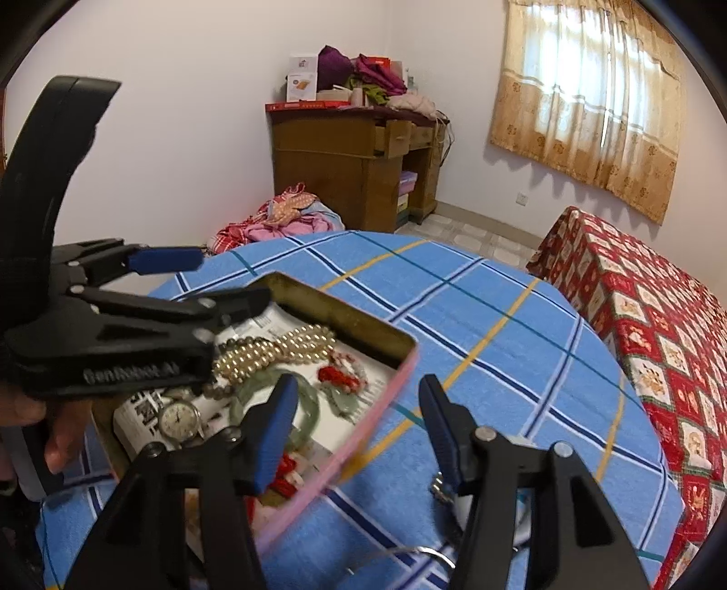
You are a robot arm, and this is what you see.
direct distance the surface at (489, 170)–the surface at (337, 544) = 86.5 inches
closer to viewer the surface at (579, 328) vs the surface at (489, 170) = the surface at (579, 328)
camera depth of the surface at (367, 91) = 42.3 inches
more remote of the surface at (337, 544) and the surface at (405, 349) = the surface at (405, 349)
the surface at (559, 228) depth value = 38.8 inches
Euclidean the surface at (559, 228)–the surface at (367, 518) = 53.4 inches
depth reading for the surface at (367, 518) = 5.1 inches
